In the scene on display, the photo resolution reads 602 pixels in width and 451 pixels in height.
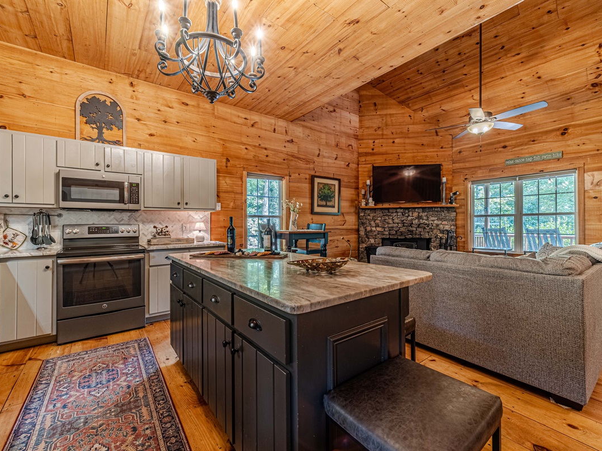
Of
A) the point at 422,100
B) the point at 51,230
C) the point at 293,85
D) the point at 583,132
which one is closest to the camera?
the point at 51,230

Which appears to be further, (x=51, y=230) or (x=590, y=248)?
(x=51, y=230)

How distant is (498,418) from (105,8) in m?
3.87

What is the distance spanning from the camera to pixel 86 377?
2056mm

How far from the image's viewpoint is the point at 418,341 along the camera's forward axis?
2567mm

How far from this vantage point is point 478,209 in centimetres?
577

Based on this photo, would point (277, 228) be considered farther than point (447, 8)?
Yes

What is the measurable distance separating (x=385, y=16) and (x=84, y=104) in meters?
3.47

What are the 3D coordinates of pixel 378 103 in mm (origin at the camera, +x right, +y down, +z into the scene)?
(1705, -2697, 6144)

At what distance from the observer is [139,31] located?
272 centimetres

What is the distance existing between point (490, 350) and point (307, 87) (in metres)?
3.59

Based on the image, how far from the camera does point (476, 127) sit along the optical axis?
12.2 ft

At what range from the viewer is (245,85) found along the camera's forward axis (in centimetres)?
383

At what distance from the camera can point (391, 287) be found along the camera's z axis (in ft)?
3.98

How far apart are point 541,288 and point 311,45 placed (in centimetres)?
297

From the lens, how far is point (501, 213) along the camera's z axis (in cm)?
550

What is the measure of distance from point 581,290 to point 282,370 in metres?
1.88

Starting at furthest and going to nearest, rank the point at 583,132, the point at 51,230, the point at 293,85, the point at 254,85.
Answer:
the point at 583,132 > the point at 293,85 > the point at 51,230 > the point at 254,85

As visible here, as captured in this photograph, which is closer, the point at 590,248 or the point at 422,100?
the point at 590,248

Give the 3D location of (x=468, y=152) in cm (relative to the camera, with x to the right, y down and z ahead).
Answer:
(340, -149, 576)

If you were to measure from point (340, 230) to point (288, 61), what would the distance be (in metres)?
3.51

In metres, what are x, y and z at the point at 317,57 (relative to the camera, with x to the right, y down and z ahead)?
(0.18, -1.93, 3.17)

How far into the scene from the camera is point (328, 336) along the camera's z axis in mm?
1031
